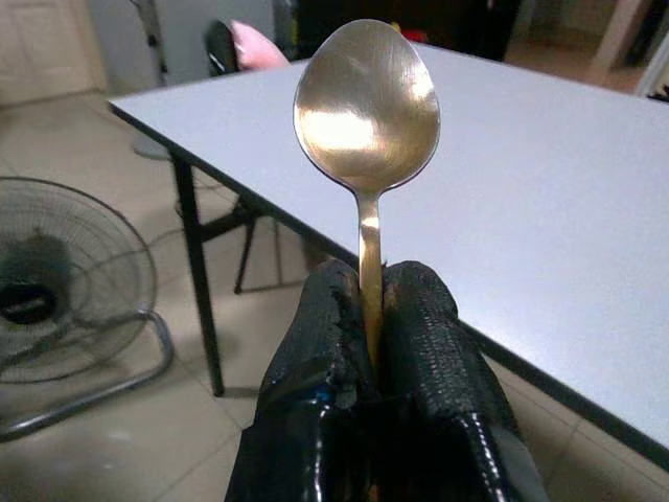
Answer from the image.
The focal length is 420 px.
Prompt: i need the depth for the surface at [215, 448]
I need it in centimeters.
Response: It's 82.4 centimeters away.

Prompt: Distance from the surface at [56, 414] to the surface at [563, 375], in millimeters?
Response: Straight line: 951 millimeters.

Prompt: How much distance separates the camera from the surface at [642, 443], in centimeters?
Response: 21.8 centimeters.

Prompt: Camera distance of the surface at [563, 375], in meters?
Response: Somewhere near 0.251 meters.

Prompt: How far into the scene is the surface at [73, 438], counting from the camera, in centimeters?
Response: Its depth is about 84.3 centimeters.

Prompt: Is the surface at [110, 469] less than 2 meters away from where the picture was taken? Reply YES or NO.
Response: YES

